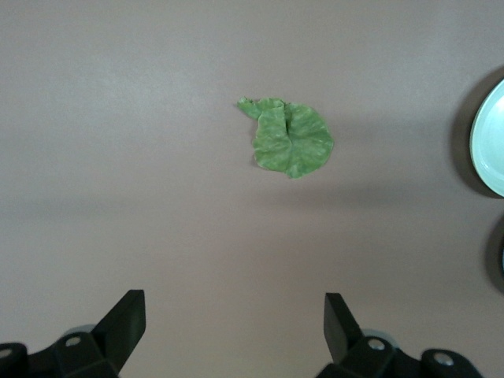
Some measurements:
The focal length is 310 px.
[request] Tell me how far the end effector's fingertips are from the leaf. In mm, please.
[reply] 307
